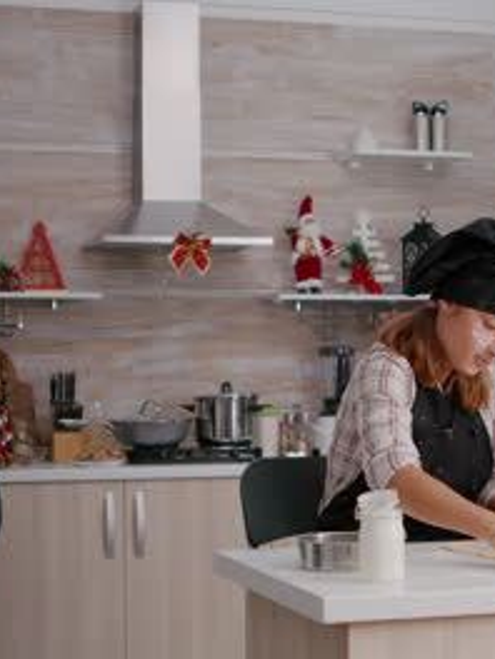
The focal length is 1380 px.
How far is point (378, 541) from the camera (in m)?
2.08
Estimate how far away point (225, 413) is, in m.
5.12
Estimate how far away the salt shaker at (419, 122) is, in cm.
574.6
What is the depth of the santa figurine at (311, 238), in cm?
550.0
